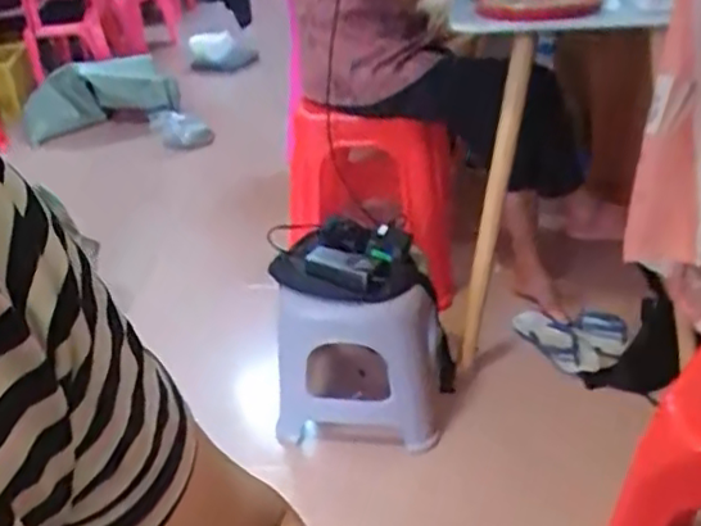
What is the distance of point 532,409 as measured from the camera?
1589 millimetres

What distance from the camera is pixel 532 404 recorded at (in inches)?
62.24

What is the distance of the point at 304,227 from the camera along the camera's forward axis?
1.554m

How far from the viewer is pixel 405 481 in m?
1.757

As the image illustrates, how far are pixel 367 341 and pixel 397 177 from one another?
15.65 inches

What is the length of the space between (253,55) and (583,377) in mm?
1858

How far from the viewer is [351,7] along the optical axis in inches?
50.00

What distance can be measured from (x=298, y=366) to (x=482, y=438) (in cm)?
50.9

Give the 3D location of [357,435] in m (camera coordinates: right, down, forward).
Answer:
(0.013, 0.330, 1.411)

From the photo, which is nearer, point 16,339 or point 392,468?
point 16,339

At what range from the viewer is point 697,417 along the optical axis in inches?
29.74

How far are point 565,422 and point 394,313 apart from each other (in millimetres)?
502

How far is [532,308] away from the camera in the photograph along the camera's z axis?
65.66 inches

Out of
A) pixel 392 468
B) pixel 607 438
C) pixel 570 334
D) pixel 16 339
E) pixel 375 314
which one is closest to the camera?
pixel 16 339

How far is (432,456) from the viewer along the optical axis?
1727mm

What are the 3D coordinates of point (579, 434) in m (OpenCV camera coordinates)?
(0.463, 0.346, 1.492)

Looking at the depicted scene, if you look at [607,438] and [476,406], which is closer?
[607,438]

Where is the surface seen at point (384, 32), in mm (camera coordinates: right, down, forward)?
(57, -385, 1234)

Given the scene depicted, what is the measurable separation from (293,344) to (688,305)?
0.776 metres

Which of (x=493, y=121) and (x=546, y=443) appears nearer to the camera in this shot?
(x=493, y=121)

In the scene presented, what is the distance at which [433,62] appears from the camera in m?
1.483

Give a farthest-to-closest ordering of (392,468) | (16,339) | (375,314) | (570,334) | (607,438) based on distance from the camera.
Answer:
(392,468) → (570,334) → (607,438) → (375,314) → (16,339)

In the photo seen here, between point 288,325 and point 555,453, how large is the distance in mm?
629
